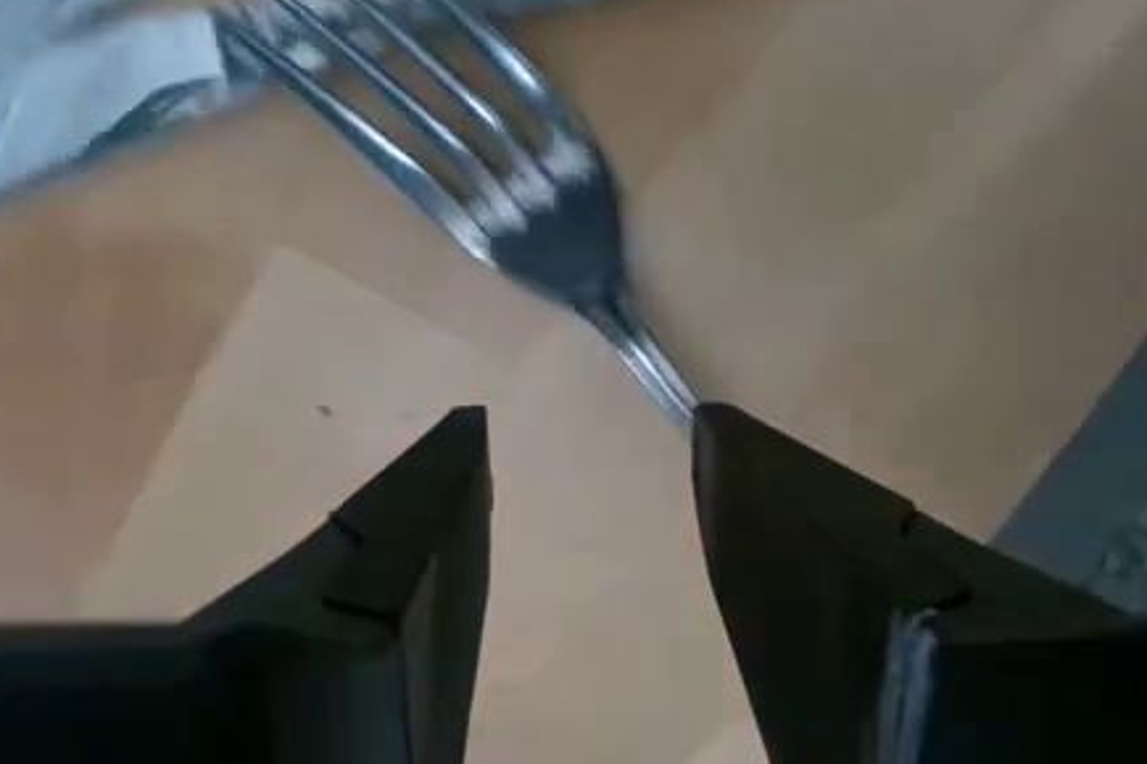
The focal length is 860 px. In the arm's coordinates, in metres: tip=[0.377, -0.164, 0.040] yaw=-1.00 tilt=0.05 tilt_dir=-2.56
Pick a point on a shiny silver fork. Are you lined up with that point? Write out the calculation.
Shiny silver fork: pixel (555, 235)
Going straight down, the gripper lands at: (573, 314)
Offset right in the image: about -0.003 m
Offset up in the image: about 0.015 m
Image right, in the arm's axes = (cos(yaw), sin(yaw)) = (cos(-1.00), sin(-1.00)) = (0.540, -0.841)
Image up, in the arm's axes = (-sin(yaw), cos(yaw)) = (0.841, 0.540)
Move = offset right * image right + offset up * image up = -0.003 * (0.540, -0.841) + 0.015 * (0.841, 0.540) = (0.011, 0.011) m
Target = tip + move = (0.377, -0.164) + (0.011, 0.011) = (0.388, -0.153) m
Distance to move = sqrt(0.011^2 + 0.011^2) = 0.016 m
Lined up (within 0.02 m)? 0.016 < 0.02, so yes
